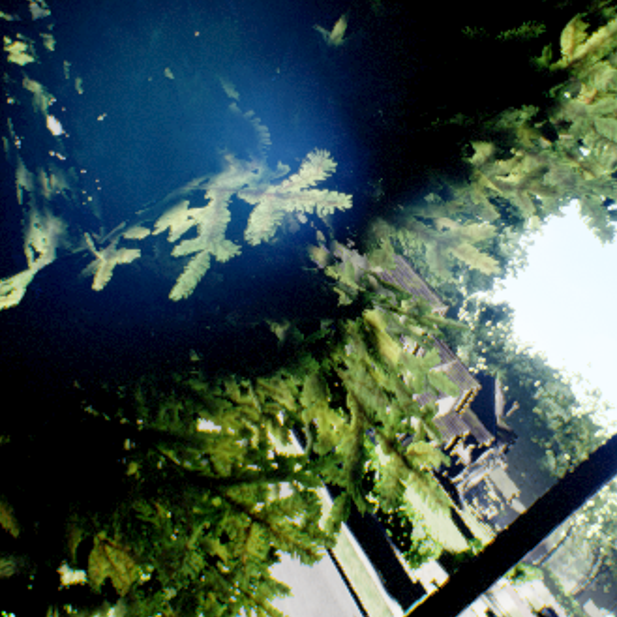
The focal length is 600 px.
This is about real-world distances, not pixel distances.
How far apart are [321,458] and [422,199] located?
1.71 metres

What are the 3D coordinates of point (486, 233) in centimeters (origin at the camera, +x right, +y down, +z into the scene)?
(93, -40, 302)

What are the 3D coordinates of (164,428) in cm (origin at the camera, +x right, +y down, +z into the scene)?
(-54, 43, 250)

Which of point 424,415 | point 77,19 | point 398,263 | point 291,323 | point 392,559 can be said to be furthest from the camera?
point 398,263

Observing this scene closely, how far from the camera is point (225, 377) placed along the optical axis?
2698mm

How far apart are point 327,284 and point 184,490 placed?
128 cm

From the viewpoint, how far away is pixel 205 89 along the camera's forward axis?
8.23 ft

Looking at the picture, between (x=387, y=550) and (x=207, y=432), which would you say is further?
(x=387, y=550)

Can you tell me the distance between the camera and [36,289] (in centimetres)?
400

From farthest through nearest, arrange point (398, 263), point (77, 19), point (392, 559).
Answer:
1. point (398, 263)
2. point (392, 559)
3. point (77, 19)

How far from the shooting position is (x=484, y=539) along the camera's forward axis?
67.2 m

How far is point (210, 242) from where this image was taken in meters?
2.28

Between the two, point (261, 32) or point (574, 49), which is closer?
point (574, 49)

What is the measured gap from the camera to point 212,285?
115 inches

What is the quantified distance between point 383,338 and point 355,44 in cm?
155

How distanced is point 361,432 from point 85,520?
153 centimetres

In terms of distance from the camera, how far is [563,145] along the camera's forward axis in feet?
10.8

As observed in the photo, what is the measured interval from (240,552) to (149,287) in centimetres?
128

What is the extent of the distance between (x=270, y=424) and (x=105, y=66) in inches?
89.2

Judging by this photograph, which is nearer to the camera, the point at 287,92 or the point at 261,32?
the point at 287,92

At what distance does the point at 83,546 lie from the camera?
3.84 metres

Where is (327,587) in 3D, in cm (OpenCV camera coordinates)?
(52, 600, 1452)

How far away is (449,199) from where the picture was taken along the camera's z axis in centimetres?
325
